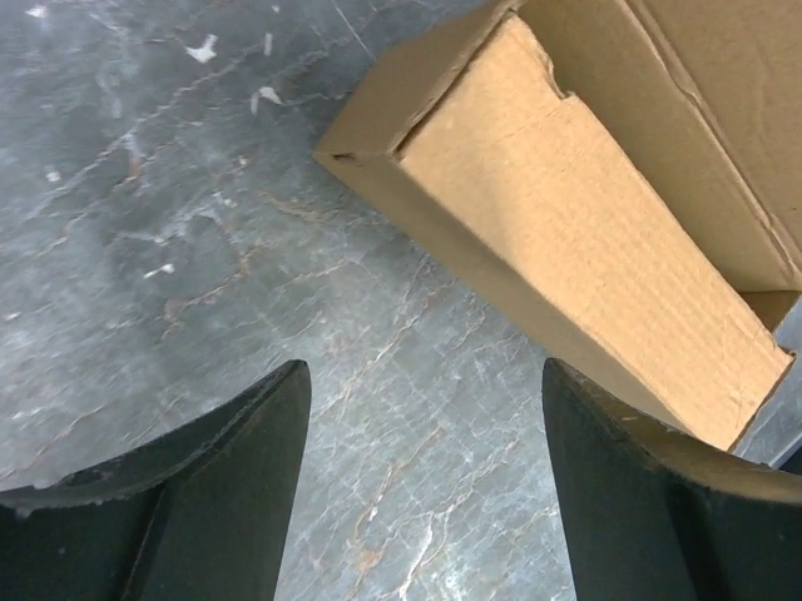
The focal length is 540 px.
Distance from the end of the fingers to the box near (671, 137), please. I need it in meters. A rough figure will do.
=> approx. 0.12 m
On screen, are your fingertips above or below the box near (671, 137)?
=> below
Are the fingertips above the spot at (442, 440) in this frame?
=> yes
